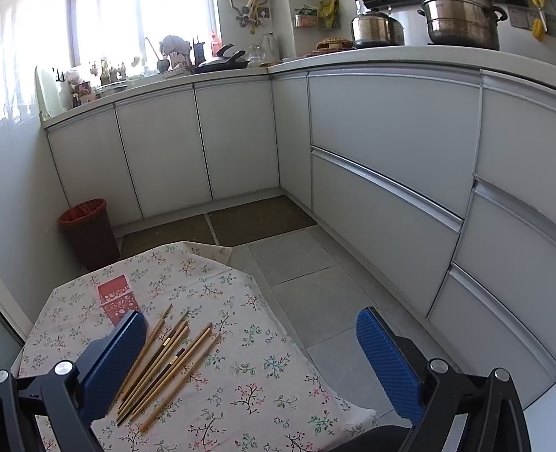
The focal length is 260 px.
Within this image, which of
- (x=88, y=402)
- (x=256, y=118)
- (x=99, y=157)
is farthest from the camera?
(x=256, y=118)

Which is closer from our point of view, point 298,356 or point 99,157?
point 298,356

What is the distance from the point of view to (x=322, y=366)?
656 mm

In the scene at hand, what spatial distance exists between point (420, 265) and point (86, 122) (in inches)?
58.96

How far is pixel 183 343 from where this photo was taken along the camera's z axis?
0.442m

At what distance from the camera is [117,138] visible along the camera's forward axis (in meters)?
1.069

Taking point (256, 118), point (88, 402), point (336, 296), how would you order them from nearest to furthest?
point (88, 402)
point (336, 296)
point (256, 118)

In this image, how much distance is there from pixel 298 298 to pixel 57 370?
879mm

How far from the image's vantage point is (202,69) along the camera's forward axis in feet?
4.105

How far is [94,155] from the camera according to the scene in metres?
1.047

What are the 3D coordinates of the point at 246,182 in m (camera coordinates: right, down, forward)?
(-0.178, -0.248, 1.477)

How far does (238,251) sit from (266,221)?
0.282 metres

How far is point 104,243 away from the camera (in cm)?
103.8

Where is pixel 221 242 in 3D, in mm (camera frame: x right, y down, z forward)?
(-269, 78, 1227)

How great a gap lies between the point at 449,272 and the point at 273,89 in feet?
3.858

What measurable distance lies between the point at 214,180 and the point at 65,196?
0.853 m

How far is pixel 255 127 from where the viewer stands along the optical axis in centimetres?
133.6

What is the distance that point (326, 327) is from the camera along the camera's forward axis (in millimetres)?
778

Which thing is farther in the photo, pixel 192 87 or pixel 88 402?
pixel 192 87

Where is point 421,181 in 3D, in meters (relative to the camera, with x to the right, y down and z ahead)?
(0.368, -0.115, 0.591)

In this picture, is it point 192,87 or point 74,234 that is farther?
point 192,87

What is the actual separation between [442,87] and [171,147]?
3.911 feet

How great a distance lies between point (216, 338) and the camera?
1.484 feet
